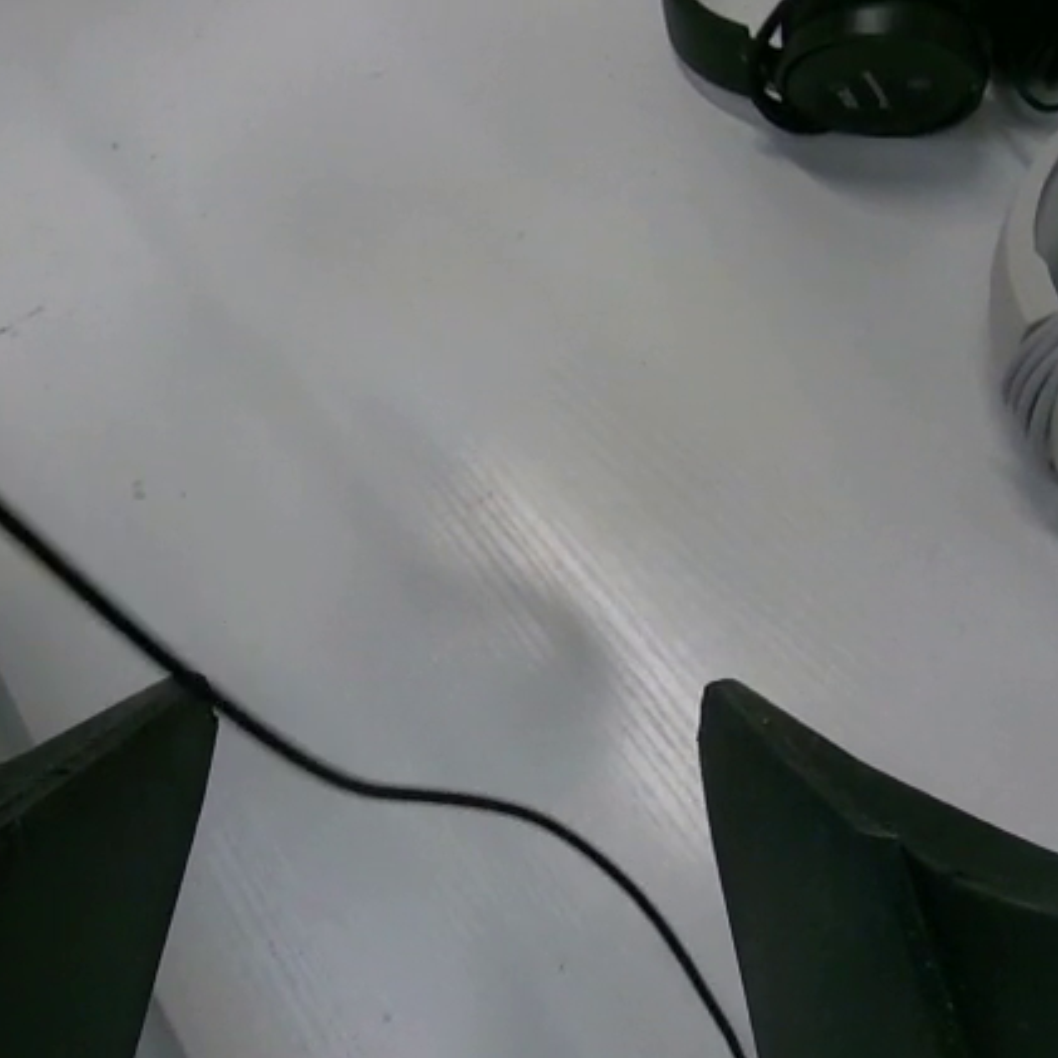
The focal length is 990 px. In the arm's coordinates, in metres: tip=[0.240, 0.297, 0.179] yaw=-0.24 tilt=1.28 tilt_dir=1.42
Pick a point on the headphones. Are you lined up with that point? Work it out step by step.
Headphones: pixel (855, 54)
Spot straight below the gripper: (619, 842)
Offset right in the image: about 0.094 m
Offset up in the image: about 0.234 m
Image right, in the arm's axes = (cos(yaw), sin(yaw)) = (cos(-0.24), sin(-0.24)) = (0.971, -0.238)
Image up, in the arm's axes = (-sin(yaw), cos(yaw)) = (0.238, 0.971)
Move = offset right * image right + offset up * image up = 0.094 * (0.971, -0.238) + 0.234 * (0.238, 0.971) = (0.147, 0.205) m
Target = tip + move = (0.240, 0.297) + (0.147, 0.205) = (0.387, 0.502) m
Length of the move = sqrt(0.147^2 + 0.205^2) = 0.252 m
Lined up (within 0.02 m)? 0.252 >= 0.02, so no
